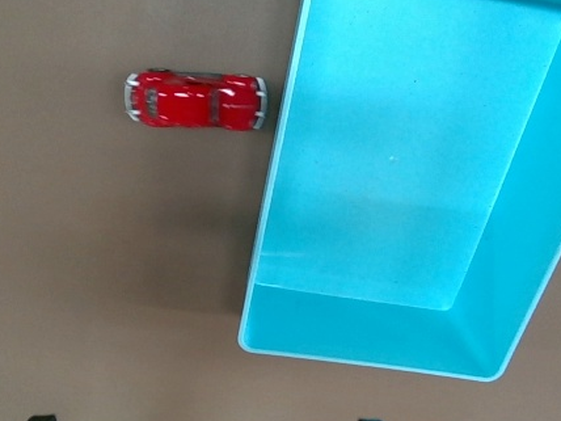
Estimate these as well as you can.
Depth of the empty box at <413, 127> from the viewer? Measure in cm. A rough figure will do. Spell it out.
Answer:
forty-seven centimetres
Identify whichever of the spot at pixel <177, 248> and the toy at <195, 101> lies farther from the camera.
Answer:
the spot at pixel <177, 248>
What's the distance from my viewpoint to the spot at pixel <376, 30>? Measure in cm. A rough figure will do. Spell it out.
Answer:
forty-four centimetres
